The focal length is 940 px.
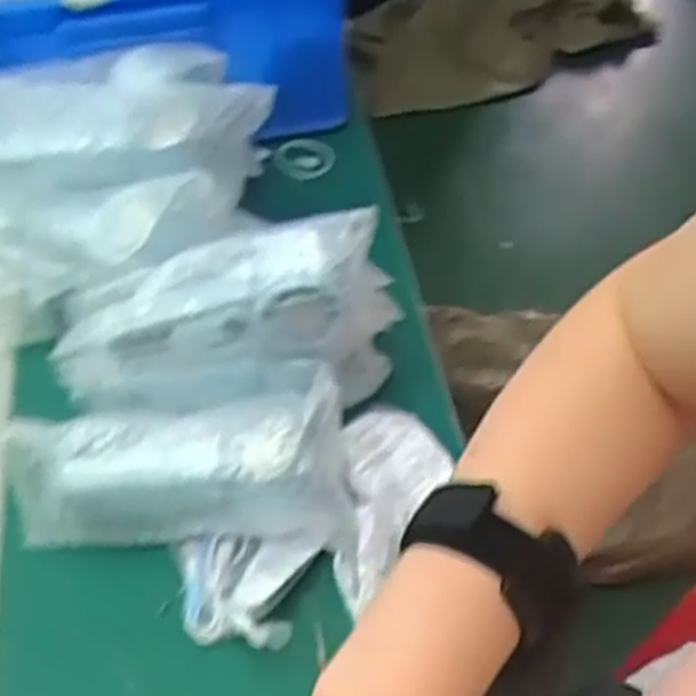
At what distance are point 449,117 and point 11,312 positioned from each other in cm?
150.8

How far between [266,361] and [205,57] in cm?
23.2

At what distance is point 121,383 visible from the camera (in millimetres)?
590

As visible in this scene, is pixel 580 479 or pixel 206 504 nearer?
pixel 580 479

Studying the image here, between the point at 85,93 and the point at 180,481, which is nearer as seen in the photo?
the point at 180,481

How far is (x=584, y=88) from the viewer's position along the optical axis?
2196 millimetres

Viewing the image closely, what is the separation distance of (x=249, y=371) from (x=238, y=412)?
0.038m

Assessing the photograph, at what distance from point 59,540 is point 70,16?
0.374 meters

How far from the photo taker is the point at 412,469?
602 millimetres

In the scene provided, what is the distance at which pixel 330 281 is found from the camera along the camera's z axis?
1.765ft

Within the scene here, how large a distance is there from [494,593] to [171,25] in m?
0.530

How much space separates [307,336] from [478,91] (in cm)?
168.1

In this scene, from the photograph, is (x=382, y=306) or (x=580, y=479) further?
(x=382, y=306)

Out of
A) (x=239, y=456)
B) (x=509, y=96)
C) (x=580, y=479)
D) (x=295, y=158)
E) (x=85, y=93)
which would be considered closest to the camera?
(x=580, y=479)

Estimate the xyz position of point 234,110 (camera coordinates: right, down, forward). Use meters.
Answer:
(-0.079, -0.165, 0.645)

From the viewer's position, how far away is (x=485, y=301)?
202.5cm

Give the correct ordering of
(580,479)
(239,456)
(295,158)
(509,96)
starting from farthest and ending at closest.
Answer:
(509,96) → (295,158) → (239,456) → (580,479)

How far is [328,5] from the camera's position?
730 millimetres

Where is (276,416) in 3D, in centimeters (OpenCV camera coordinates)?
(-4.3, 4.1, 55.8)

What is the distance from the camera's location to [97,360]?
580 mm

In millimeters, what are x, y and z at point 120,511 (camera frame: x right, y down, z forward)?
(-135, 97, 559)

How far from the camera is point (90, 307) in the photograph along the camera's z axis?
23.17 inches

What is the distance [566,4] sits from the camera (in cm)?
219.0
